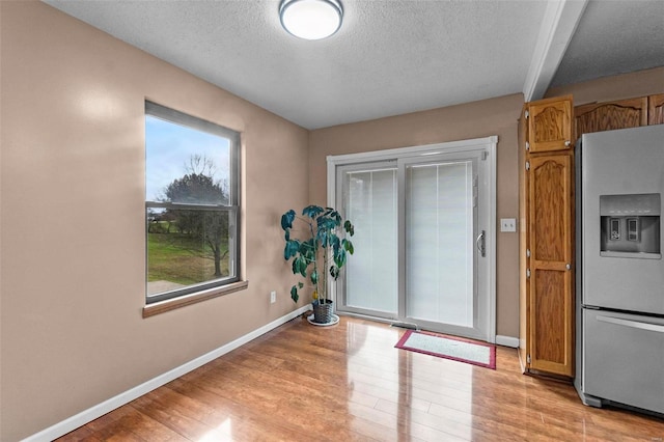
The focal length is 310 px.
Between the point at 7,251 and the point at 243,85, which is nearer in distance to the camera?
the point at 7,251

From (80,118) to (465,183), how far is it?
3.28 meters

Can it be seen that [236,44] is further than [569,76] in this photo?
No

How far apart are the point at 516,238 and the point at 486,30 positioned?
74.6 inches

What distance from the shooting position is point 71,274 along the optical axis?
6.07 ft

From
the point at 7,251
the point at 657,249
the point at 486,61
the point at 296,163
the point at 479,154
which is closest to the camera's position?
the point at 7,251

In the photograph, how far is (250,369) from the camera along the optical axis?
8.39 ft

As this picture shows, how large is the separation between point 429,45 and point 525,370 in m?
2.63

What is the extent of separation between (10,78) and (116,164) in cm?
63

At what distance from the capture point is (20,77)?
1.64 meters

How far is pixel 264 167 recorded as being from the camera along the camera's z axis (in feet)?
11.0

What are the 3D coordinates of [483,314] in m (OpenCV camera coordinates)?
(1.57, 0.97, 3.16)

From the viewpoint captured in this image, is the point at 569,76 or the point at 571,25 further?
the point at 569,76

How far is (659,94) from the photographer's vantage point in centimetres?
218

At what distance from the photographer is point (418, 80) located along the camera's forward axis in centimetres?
270

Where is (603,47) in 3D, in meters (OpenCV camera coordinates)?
(1.91, -1.22, 2.15)

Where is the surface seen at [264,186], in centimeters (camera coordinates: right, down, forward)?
(-75, -38, 336)

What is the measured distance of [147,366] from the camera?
225 centimetres

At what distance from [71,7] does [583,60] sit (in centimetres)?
348

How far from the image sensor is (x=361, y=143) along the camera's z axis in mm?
3809

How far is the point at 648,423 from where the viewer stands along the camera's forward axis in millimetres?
1871

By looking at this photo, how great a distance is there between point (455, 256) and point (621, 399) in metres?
1.64

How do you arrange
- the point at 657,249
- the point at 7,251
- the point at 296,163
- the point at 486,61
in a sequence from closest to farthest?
the point at 7,251
the point at 657,249
the point at 486,61
the point at 296,163
